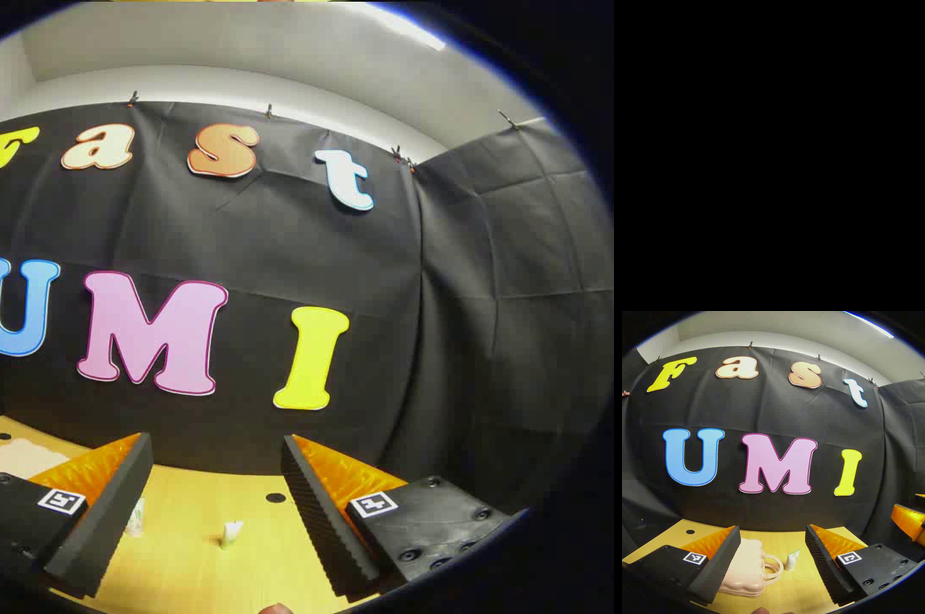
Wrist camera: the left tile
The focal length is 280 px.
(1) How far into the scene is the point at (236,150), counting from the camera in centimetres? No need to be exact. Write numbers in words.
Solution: seventy centimetres
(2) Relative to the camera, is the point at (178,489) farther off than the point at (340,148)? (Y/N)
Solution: N
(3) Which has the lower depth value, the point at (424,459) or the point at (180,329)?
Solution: the point at (180,329)
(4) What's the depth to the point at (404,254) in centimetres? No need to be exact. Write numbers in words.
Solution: ninety centimetres
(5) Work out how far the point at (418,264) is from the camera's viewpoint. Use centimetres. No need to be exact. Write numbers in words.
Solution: ninety-three centimetres
